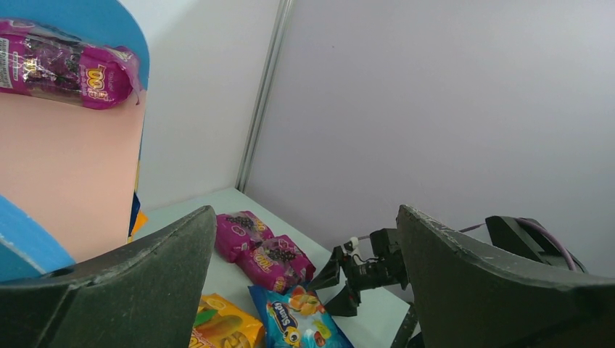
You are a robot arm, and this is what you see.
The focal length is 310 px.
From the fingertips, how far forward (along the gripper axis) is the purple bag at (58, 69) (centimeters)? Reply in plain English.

About 23.4 centimetres.

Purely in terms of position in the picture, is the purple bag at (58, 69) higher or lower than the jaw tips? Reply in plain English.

In the picture, the purple bag at (58, 69) appears higher than the jaw tips.

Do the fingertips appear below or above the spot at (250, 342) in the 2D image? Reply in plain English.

The fingertips appear above the spot at (250, 342) in the 2D image.

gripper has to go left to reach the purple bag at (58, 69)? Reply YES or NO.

YES

